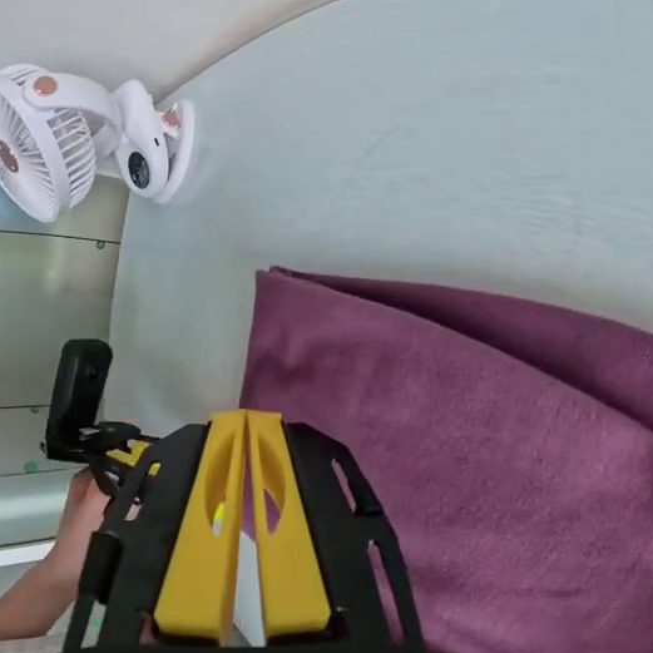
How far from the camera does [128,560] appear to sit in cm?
5.2

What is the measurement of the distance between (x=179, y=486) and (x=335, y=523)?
40 millimetres

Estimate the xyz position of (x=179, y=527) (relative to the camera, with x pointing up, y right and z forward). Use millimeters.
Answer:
(-44, -32, 64)

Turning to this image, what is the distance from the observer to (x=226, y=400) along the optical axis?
0.329 meters

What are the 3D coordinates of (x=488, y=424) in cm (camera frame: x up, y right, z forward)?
(-4.0, 7.5, 15.0)

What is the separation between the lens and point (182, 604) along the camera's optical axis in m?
0.047

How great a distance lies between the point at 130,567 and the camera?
0.166ft

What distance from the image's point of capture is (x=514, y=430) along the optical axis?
0.143 meters

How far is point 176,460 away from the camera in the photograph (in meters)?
0.084

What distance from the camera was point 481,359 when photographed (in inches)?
6.05

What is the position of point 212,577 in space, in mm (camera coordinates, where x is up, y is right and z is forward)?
(-49, -21, 54)

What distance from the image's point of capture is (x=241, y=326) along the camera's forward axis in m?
0.323

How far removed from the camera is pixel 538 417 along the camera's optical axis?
13.7 cm
